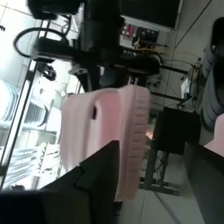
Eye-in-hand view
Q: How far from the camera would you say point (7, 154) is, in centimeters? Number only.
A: 260.4
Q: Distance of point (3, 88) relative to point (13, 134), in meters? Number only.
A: 0.620
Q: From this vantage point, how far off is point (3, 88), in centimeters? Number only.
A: 275.9
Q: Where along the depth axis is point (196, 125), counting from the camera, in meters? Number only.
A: 2.602
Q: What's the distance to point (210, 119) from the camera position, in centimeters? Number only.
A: 30.3
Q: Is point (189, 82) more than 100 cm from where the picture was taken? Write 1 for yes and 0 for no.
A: 1
